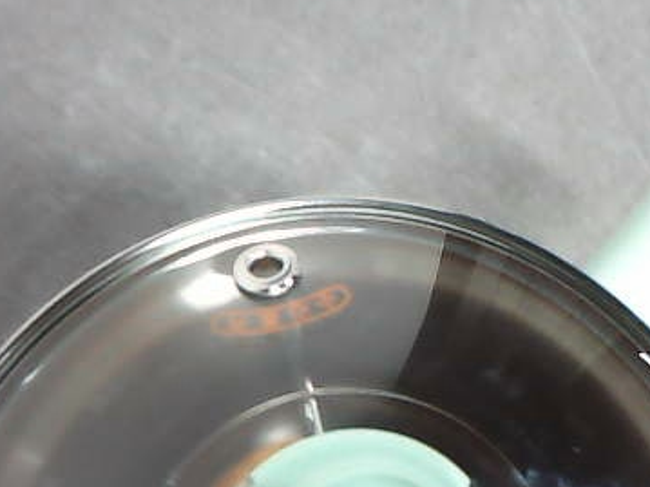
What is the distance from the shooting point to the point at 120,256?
17.0 centimetres

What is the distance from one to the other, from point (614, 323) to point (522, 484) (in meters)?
0.04

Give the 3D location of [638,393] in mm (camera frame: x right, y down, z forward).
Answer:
(65, 31, 166)

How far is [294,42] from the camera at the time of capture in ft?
1.23

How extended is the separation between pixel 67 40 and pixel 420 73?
0.506 feet

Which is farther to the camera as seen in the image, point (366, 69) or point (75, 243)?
point (366, 69)

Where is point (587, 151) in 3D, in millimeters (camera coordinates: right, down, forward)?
(113, -40, 355)

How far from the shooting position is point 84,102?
14.20 inches

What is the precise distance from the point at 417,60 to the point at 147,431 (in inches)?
9.79

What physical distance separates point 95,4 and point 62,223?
108mm

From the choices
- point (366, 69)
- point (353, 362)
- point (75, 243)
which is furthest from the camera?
point (366, 69)

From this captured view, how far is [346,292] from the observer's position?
0.590 feet

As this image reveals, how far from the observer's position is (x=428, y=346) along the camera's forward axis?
7.07 inches

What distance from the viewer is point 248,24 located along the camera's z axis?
380mm

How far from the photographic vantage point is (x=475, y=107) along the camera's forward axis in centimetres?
36.3

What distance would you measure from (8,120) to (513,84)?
8.50 inches

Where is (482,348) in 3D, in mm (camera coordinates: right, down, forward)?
(34, 23, 177)

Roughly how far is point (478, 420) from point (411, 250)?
40mm

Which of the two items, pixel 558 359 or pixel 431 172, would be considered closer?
pixel 558 359

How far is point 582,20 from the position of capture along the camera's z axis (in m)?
0.39

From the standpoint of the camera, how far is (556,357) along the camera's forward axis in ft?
0.56

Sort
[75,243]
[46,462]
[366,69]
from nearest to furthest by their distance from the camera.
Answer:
[46,462]
[75,243]
[366,69]

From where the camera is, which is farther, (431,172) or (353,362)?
(431,172)
